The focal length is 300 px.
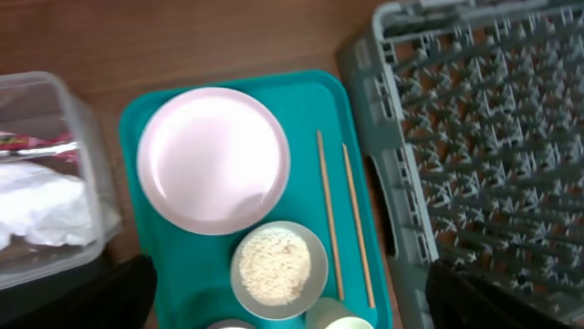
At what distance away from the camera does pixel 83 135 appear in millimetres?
289

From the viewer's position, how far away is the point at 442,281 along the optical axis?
3.43 inches

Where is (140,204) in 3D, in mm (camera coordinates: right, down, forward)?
(-191, 48, 366)

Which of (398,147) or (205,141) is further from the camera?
(205,141)

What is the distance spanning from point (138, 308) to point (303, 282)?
13.21 inches

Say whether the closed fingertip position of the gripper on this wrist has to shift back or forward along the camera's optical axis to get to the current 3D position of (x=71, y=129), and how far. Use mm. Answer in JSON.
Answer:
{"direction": "forward", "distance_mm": 181}

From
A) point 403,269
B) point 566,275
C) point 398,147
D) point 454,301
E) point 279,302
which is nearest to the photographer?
point 454,301

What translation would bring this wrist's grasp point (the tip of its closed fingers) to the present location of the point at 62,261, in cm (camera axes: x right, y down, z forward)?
(-21.9, 5.7, 18.3)

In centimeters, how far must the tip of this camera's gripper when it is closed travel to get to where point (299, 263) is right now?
31.9

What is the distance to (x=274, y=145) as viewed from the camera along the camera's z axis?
1.321ft

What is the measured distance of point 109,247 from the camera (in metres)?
0.364

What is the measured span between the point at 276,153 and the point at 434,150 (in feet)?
0.804

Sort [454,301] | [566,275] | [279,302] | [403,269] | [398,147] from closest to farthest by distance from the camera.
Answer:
[454,301] < [398,147] < [279,302] < [403,269] < [566,275]

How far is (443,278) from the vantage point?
0.284 ft

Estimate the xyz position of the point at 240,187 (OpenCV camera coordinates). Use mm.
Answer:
(-72, 30, 397)

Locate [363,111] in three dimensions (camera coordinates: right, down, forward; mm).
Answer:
(94, -72, 401)

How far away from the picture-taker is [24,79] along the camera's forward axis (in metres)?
0.270

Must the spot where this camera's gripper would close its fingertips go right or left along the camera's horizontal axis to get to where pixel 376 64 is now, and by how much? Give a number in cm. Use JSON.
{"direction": "right", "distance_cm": 9.9}

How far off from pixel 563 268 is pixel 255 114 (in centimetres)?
53.0

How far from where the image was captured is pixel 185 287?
381mm

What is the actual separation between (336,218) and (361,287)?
0.357ft

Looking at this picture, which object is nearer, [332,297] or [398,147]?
[398,147]

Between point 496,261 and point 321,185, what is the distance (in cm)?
31.7

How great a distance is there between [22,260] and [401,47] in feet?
1.864

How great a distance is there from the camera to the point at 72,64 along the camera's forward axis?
36.5cm

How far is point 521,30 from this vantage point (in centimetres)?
48.0

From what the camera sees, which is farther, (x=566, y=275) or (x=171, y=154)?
(x=566, y=275)
